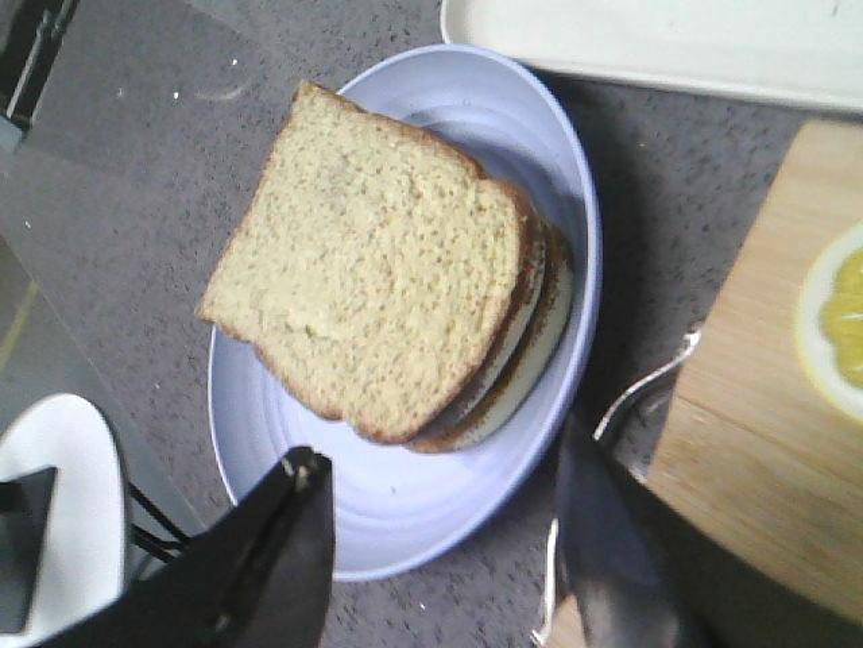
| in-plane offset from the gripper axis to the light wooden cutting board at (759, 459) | 8 cm right, 3 cm down. |
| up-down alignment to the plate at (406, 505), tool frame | 9 cm down. |
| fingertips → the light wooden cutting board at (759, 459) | 10 cm. |
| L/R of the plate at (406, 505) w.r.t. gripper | Left. |
